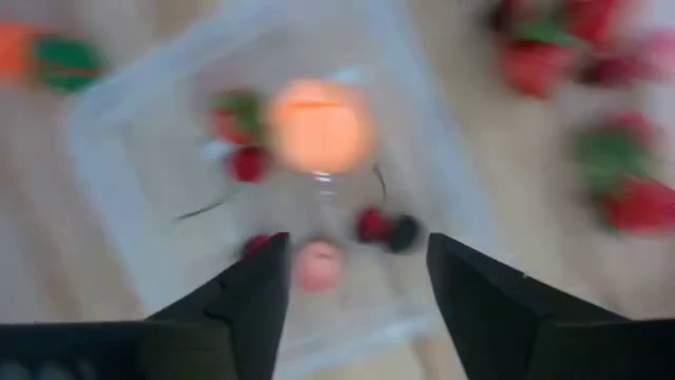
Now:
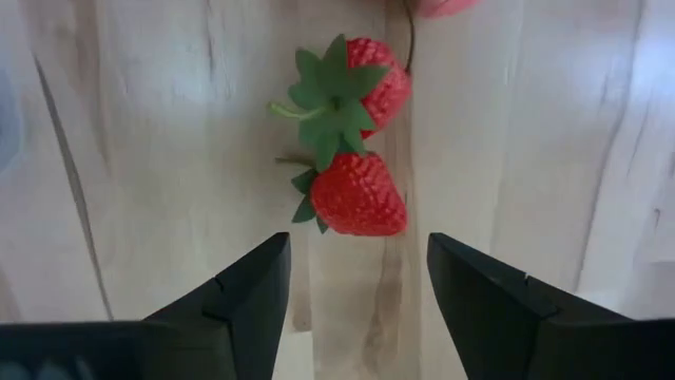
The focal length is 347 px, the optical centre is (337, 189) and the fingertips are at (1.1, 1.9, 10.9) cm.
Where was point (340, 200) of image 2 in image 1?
[649, 214]
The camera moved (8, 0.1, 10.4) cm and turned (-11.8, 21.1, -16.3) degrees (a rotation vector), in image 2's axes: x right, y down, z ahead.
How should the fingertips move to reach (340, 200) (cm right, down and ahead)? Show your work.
Same point in image 1: (649, 214)
Lens distortion: small
Corrected for the turn = (649, 214) rotated by (11.8, -21.1, 16.3) degrees = (462, 197)
Parallax in x = 462 - 340 = 122 px
Pixels from centre = 462 - 337 = 125 px
Depth = (focal length * move right - pixels from centre * move ahead) / parallax = (347 * 8 - 125 * 10.4) / 122 = (2776 - 1300) / 122 = 1476 / 122 = 12.1 cm
Right of the camera = (x - centre x) * depth / focal length = (340 - 337) * 12.1 / 347 = 0.1 cm
Down from the camera = (y - centre y) * depth / focal length = (200 - 189) * 12.1 / 347 = 0.4 cm
From the fingertips = (right, down, depth) - fingertips = (0.1, 0.4, 12.1) - (1.1, 1.9, 10.9) = (-1.0, -1.5, 1.2) cm
Is that point where the fingertips would close? no
